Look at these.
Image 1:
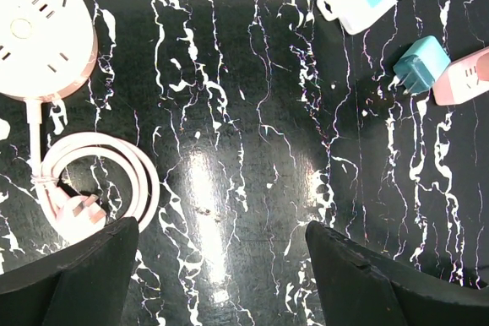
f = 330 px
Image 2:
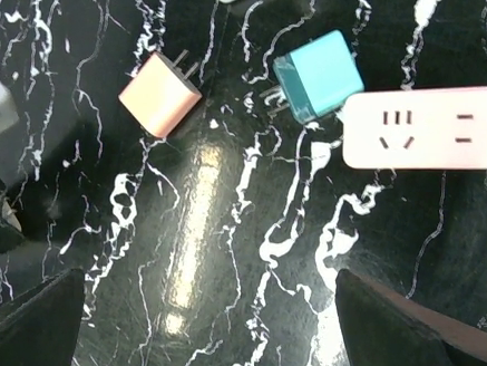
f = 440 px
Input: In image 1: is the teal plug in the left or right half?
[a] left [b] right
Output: b
